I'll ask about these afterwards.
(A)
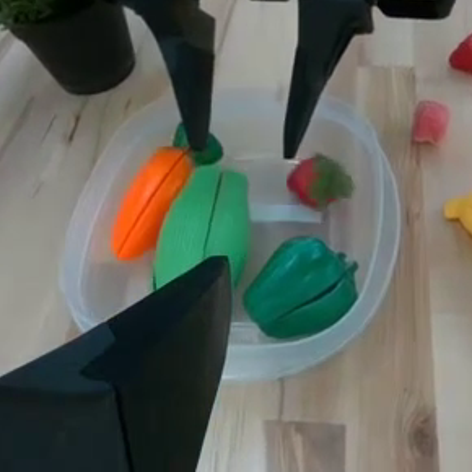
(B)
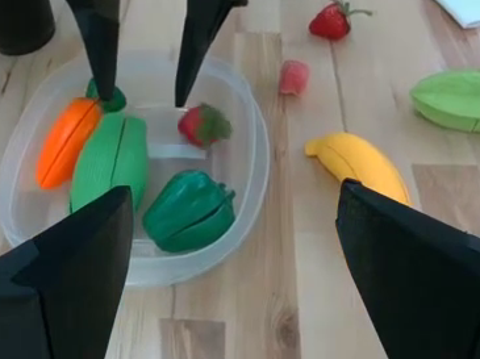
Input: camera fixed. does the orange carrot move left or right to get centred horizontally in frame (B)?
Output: Right
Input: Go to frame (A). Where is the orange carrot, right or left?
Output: Left
